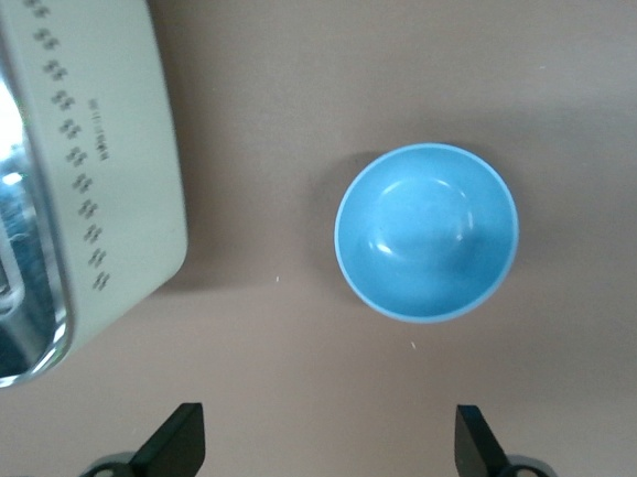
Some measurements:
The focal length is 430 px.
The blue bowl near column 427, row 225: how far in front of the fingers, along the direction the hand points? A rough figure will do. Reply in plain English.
It's 20 cm.
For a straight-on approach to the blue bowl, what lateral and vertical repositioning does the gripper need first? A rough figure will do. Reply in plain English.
The offset is 7 cm to the right and 8 cm up.
